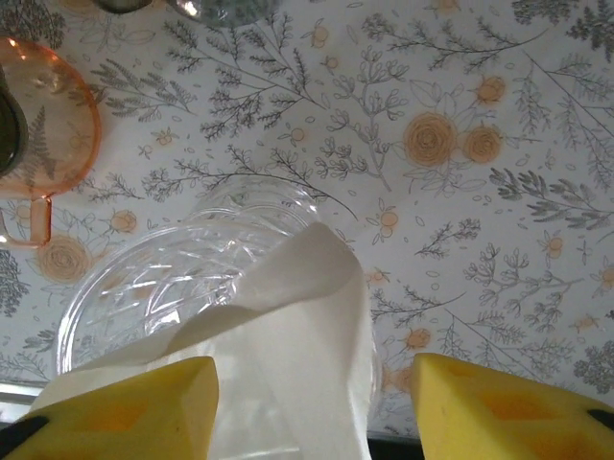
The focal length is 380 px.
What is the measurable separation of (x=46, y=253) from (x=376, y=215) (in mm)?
254

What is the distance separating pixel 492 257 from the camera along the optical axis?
0.300 metres

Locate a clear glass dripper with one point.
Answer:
(164, 279)

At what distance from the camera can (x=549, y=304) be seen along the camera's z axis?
31.2cm

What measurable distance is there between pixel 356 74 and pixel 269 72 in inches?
2.42

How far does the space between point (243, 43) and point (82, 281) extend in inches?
8.51

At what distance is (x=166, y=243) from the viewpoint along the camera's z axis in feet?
0.938

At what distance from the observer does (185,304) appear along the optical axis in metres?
0.297

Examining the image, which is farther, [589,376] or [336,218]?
[589,376]

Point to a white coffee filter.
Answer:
(296, 356)

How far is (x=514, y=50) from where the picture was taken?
0.870ft

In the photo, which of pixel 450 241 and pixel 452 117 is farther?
pixel 450 241

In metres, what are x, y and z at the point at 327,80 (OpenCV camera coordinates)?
(0.013, -0.106, 0.264)

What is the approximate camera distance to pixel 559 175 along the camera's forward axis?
0.943 ft

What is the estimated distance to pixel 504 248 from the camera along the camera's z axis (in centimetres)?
29.9

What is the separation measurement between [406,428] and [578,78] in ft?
1.040

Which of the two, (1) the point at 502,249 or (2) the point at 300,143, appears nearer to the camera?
(2) the point at 300,143

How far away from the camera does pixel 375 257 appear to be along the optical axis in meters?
0.296

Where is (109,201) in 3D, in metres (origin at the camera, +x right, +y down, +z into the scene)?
(-0.149, -0.021, 0.277)
